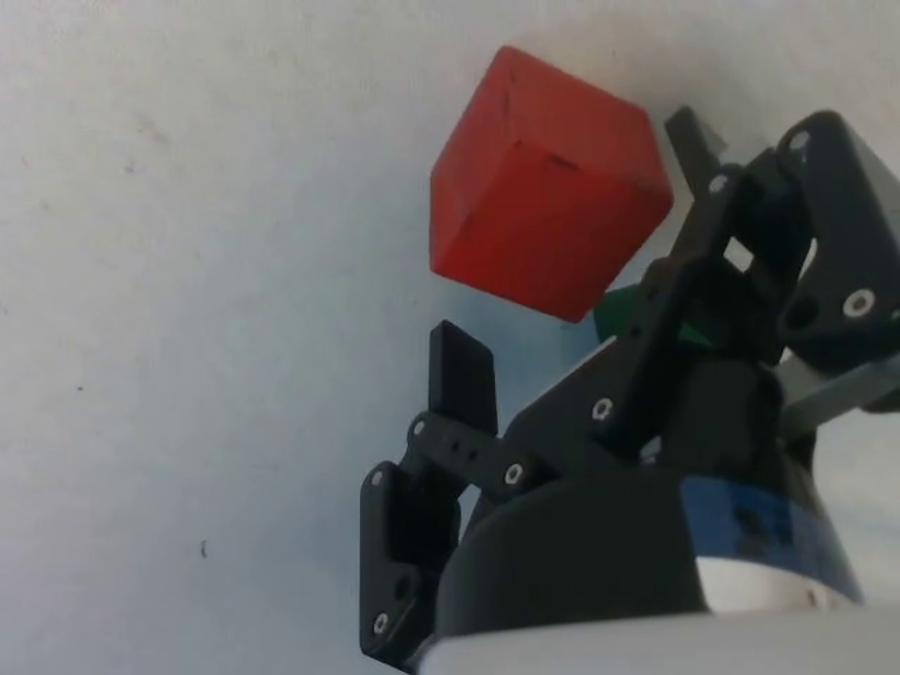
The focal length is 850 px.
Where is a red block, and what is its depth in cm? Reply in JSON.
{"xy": [551, 189], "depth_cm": 21.7}
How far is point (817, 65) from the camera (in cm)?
24.8
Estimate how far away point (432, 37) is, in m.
0.240
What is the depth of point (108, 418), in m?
0.354
